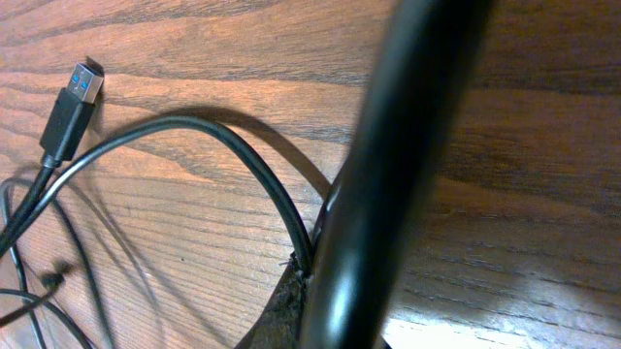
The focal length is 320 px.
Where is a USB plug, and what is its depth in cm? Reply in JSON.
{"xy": [74, 107], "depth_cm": 12.9}
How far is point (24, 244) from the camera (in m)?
0.238
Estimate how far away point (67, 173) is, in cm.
14.2
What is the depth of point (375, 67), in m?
0.072
